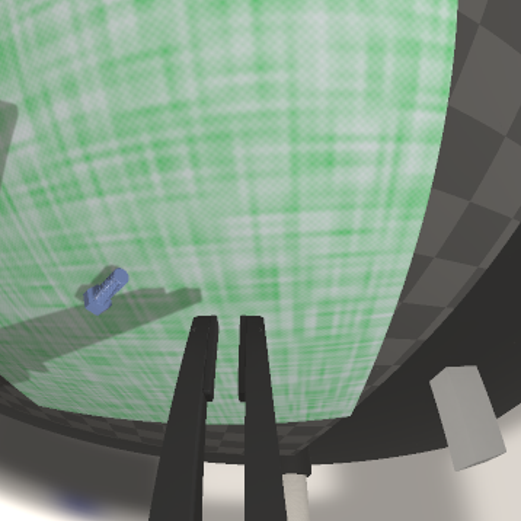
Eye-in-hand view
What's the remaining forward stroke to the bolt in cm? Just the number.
1.6
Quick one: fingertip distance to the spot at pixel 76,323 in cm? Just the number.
10.8
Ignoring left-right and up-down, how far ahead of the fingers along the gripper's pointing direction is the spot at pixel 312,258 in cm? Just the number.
2.5
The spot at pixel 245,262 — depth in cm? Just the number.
13.0
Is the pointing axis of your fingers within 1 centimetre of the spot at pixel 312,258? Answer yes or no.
No
